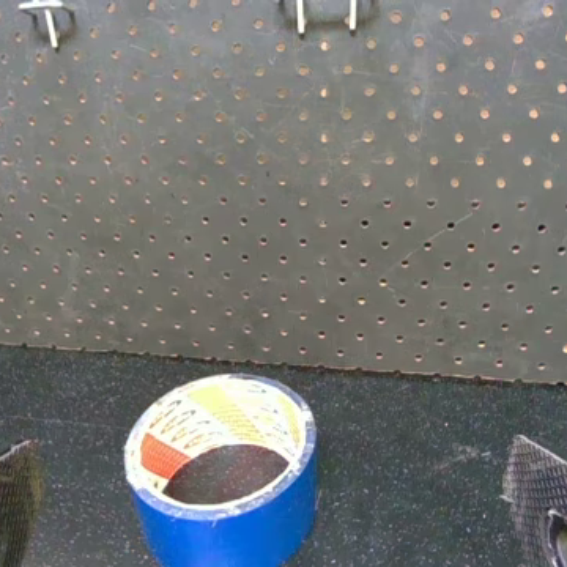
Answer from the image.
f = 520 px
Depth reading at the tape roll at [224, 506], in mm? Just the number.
213
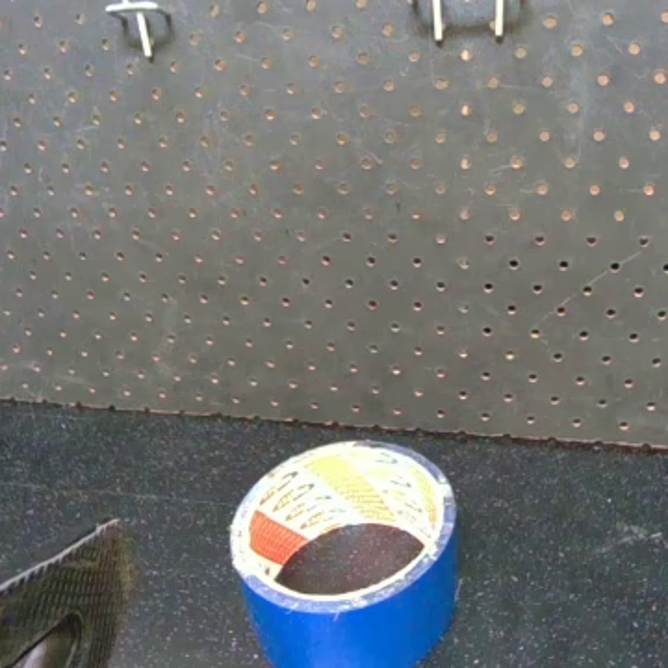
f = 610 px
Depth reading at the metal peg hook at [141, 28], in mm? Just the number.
308
